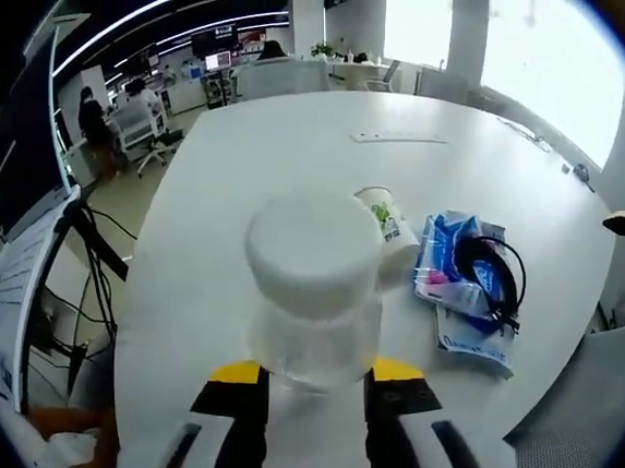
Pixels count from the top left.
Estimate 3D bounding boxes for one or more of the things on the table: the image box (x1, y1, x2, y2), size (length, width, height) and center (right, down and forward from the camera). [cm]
blue plastic package: [413, 211, 504, 333], [14.1, 12.0, 4.4], [17.7, 2.8, 22.2] cm

